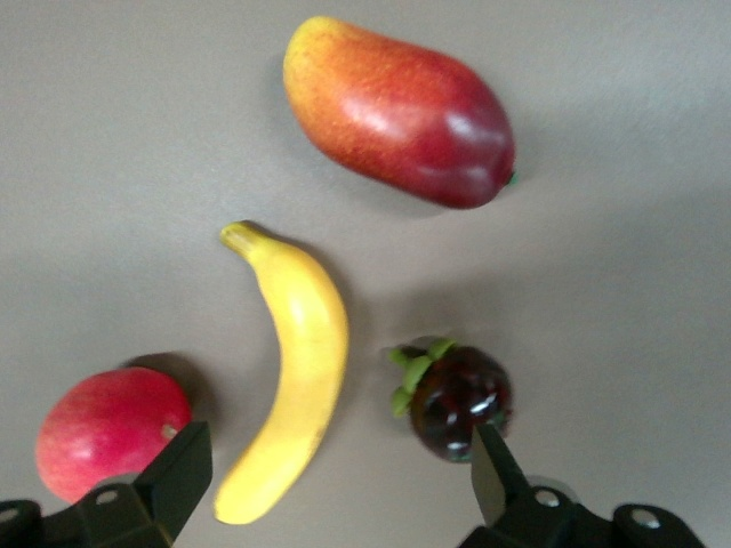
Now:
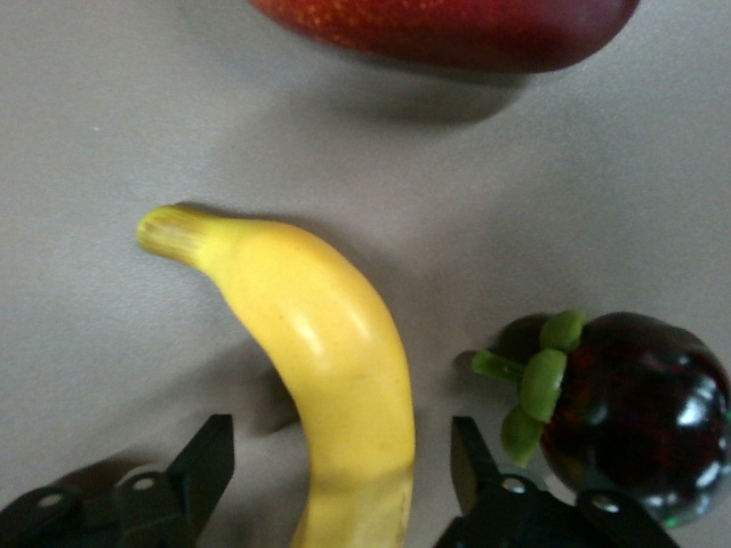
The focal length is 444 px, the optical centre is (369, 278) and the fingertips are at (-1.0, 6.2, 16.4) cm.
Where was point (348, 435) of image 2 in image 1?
[303, 370]
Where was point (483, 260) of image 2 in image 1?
[408, 298]
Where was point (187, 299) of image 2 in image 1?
[237, 274]
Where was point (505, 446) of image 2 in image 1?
[390, 403]
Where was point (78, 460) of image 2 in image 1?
[151, 348]
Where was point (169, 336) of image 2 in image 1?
[221, 292]
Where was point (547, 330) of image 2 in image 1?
[432, 345]
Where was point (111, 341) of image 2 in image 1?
[188, 286]
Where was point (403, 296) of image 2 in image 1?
[359, 306]
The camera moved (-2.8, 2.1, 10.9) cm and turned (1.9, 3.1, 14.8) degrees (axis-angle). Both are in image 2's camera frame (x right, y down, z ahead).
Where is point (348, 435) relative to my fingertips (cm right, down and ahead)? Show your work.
In image 1: (303, 370)
Lens distortion: small
With the camera's turn undone = (303, 370) rotated by (-1.9, -3.1, -14.8) degrees = (306, 403)
Parallax in x = 306 − 348 = -42 px
Pixels from centre = 306 − 369 = -63 px
Depth = (focal length × move right − pixels from centre × move ahead) ÷ parallax = (444 × (-2.8) − (-63) × 10.9) ÷ (-42) = (-1243.2 − (-686.7)) ÷ (-42) = -556.5 ÷ (-42) = 13.2 cm
Right of the camera = (x − centre x) × depth ÷ focal length = (348 − 369) × 13.2 ÷ 444 = -0.6 cm
Down from the camera = (y − centre y) × depth ÷ focal length = (435 − 278) × 13.2 ÷ 444 = 4.7 cm
From the fingertips = (right, down, depth) − fingertips = (-0.6, 4.7, 13.2) − (-1.0, 6.2, 16.4) = (0.4, -1.5, -3.2) cm
Between the fingers? no
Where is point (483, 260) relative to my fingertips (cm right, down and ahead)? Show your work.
In image 1: (408, 298)
Lens distortion: small
With the camera's turn undone = (408, 298) rotated by (-1.9, -3.1, -14.8) degrees = (390, 305)
Parallax in x = 390 − 483 = -93 px
Pixels from centre = 390 − 369 = 21 px
Depth = (focal length × move right − pixels from centre × move ahead) ÷ parallax = (444 × (-2.8) − 21 × 10.9) ÷ (-93) = (-1243.2 − 228.9) ÷ (-93) = -1472.1 ÷ (-93) = 15.8 cm
Right of the camera = (x − centre x) × depth ÷ focal length = (483 − 369) × 15.8 ÷ 444 = 4.1 cm
Down from the camera = (y − centre y) × depth ÷ focal length = (260 − 278) × 15.8 ÷ 444 = -0.6 cm
From the fingertips = (right, down, depth) − fingertips = (4.1, -0.6, 15.8) − (-1.0, 6.2, 16.4) = (5.1, -6.8, -0.6) cm
Between the fingers? no
